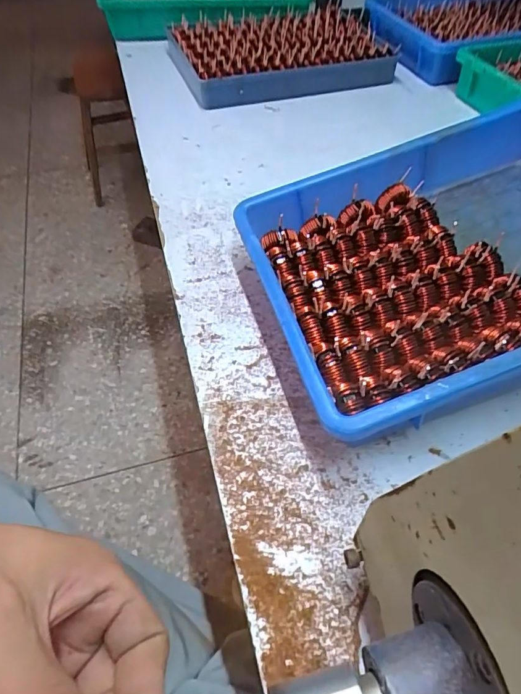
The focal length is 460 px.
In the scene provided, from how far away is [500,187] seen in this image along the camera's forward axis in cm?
44.4

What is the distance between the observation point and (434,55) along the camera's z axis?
72.6 cm

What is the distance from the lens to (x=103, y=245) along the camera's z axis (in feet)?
5.42

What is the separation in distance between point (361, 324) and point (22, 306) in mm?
1401

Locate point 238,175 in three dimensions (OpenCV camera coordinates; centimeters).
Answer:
(-2.7, -20.9, 56.2)

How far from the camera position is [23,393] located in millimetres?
1249

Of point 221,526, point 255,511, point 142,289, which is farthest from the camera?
point 142,289

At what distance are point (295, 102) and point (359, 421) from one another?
0.60 meters

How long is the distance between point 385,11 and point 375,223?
2.241 ft

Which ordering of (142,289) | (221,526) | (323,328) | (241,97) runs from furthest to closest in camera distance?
1. (142,289)
2. (221,526)
3. (241,97)
4. (323,328)

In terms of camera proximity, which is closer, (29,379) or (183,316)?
(183,316)

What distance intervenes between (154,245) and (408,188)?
1346mm

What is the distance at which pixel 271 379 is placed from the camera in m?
0.36

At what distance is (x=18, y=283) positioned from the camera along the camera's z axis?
152.9 cm

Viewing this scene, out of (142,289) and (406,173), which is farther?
(142,289)

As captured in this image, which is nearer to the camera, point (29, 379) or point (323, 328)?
point (323, 328)

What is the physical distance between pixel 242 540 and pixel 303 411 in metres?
0.10

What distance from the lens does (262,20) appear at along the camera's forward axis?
2.687 feet

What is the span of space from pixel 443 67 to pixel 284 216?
1.703ft

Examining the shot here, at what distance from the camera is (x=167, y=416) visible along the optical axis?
1202 mm

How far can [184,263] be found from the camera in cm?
45.4

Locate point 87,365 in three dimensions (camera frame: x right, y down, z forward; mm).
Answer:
(-494, 54, 1317)

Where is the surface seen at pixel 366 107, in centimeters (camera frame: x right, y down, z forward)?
(17.3, -39.0, 74.9)
